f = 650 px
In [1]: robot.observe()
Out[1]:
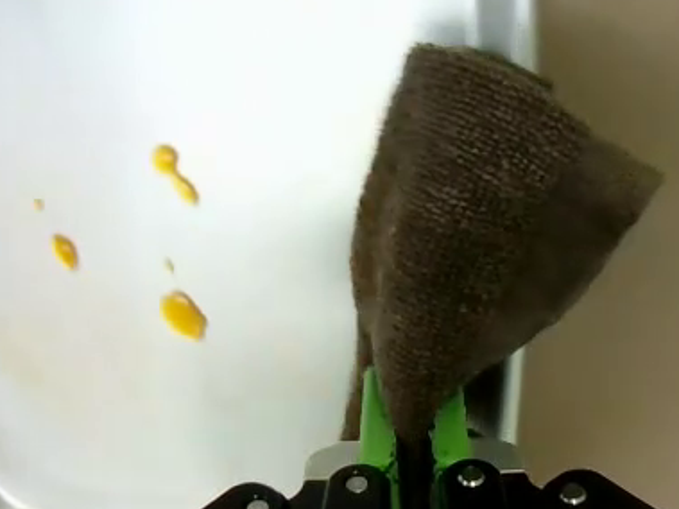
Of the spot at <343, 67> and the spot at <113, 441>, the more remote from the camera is the spot at <113, 441>.
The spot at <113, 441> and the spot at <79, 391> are 31 mm apart.
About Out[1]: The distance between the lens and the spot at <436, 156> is 112 mm.
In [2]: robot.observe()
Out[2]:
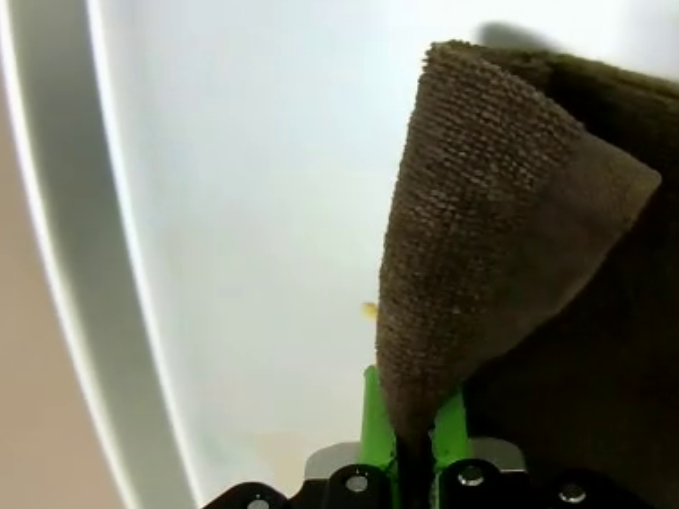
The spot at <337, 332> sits 193 mm from the camera.
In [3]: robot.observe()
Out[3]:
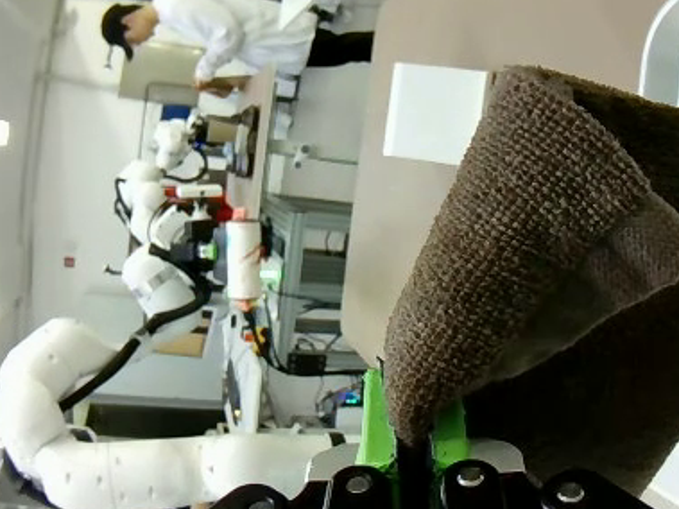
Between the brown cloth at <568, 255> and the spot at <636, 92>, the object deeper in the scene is the spot at <636, 92>.
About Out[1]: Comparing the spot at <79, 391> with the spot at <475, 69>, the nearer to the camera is the spot at <475, 69>.
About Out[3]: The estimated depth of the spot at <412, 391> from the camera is 117 mm.
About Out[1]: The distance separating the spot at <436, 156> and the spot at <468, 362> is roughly 38 mm.
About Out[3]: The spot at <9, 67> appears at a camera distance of 4280 mm.
